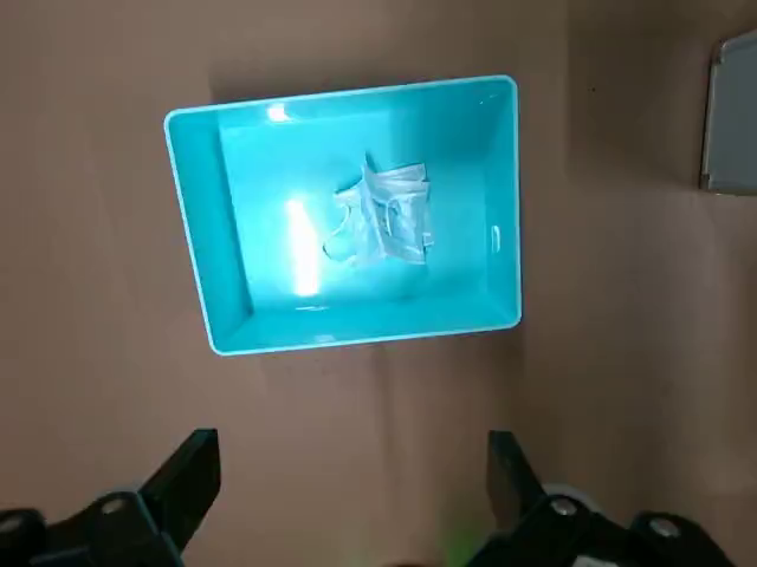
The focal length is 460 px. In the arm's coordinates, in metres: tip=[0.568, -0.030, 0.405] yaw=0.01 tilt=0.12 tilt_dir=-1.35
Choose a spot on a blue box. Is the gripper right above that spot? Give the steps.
Blue box: pixel (261, 165)
Spot straight below the gripper: (370, 251)
Offset right in the picture ~ -0.122 m
Offset up in the picture ~ 0.100 m
Picture right, in the arm's axes = (cos(yaw), sin(yaw)) = (cos(0.01), sin(0.01)) = (1.000, 0.010)
Picture up, in the arm's axes = (-sin(yaw), cos(yaw)) = (-0.010, 1.000)
Move = offset right * picture right + offset up * picture up = -0.122 * (1.000, 0.010) + 0.100 * (-0.010, 1.000) = (-0.123, 0.099) m
Target = tip + move = (0.568, -0.030) + (-0.123, 0.099) = (0.445, 0.069) m
Length of the move = sqrt((-0.123)**2 + 0.099**2) = 0.158 m
Lined up (within 0.02 m)? 0.158 >= 0.02, so no
